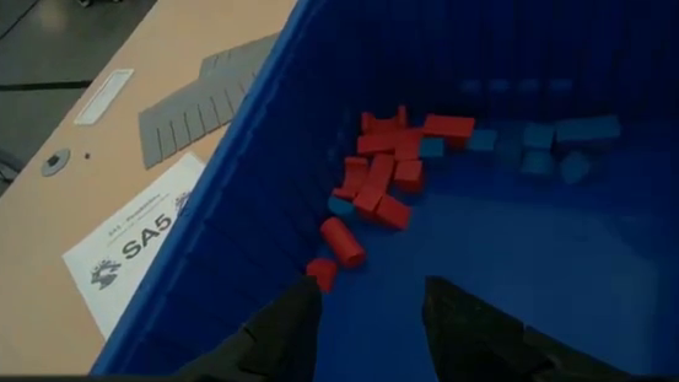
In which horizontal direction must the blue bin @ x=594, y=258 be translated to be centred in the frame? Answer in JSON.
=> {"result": "left"}
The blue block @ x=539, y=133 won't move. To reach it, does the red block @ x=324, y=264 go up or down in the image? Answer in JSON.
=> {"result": "up"}
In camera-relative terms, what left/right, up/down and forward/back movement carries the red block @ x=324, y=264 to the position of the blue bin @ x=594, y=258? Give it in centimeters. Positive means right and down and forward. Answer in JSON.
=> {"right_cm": 27.1, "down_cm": -1.4, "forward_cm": -8.4}
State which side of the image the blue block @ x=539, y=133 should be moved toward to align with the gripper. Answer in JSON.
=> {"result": "left"}
